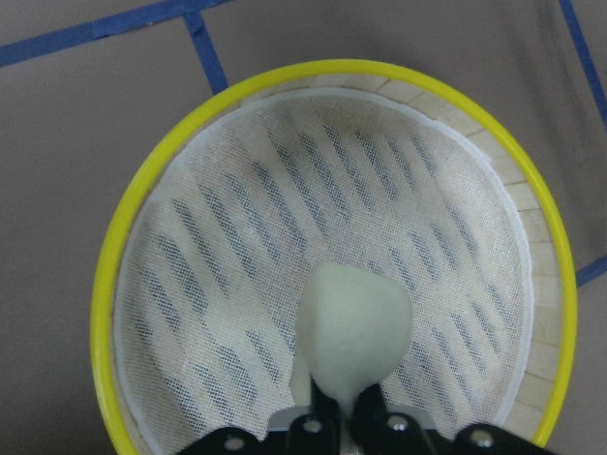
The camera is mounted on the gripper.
- Which of the point at <490, 241> or the point at <369, 72> is the shorter distance from the camera?
- That's the point at <369, 72>.
- Give an estimate of the distance between the point at <73, 373> and the point at <286, 343>. (Unit: cm)
- Approximately 10.5 cm.
- I'd like to know the distance between the point at <258, 162> and the point at <271, 332>. (Unit: cm)
- 8.4 cm
- What is the distance between the camera and the point at <102, 303> in cm?
- It's about 17.9 cm away.
- Determine whether the point at <271, 332> is positioned at a distance of less than 13 cm from the camera.
- no
